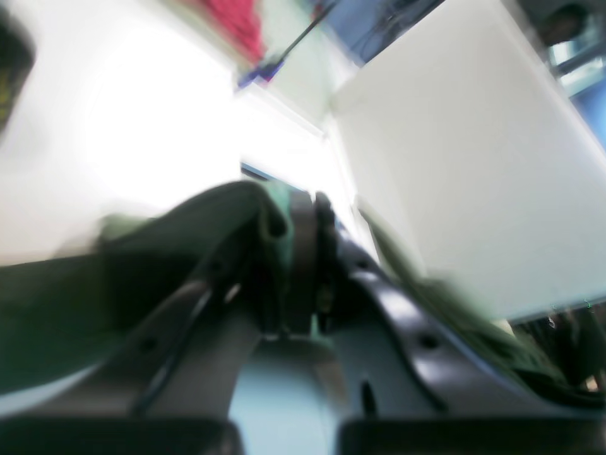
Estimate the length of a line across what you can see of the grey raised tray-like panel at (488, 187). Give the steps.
True span ≈ 71.6 cm
Endpoints: (399, 39), (562, 309)
Span in the image = √((562 - 399)² + (309 - 39)²) = 315 px
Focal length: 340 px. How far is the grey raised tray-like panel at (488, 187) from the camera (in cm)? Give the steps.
Distance = focal length · true span / span in the image = 340 · 71.6 / 315 = 77.3 cm
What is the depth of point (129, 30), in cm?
52.5
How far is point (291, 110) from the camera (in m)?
0.793
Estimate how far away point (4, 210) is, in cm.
30.4
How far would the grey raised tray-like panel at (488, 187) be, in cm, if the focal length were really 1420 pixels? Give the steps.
Distance = focal length · true span / span in the image = 1420 · 71.6 / 315 = 322.8 cm
